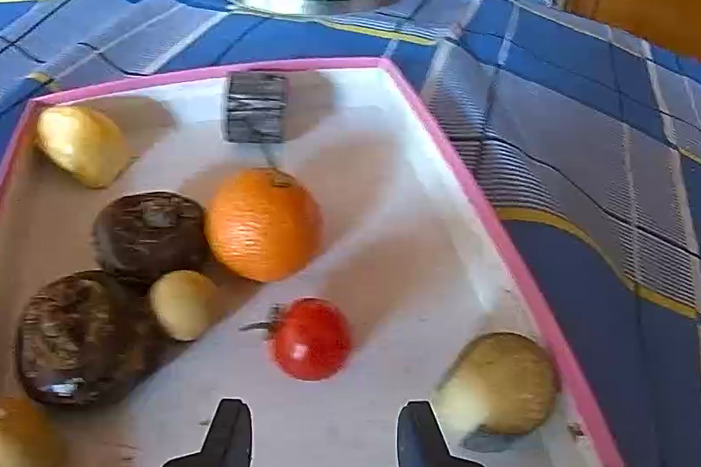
the small round fruit seen at (x=184, y=299) span across ... 2.3cm.
